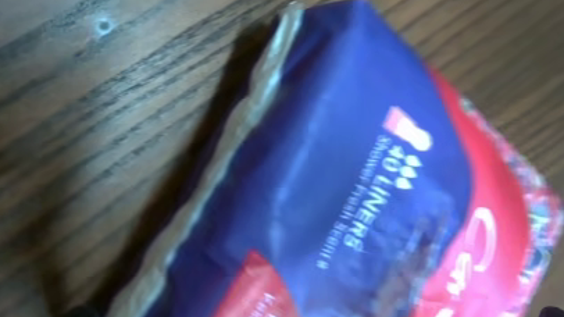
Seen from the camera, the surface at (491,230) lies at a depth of 13.7 centimetres.
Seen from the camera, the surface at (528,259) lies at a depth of 14.9 centimetres.
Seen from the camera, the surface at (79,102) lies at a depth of 13.6 centimetres.
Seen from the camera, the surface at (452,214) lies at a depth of 12.8 centimetres.
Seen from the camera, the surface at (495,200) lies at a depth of 13.8 centimetres.
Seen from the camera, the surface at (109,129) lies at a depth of 14.0 centimetres.
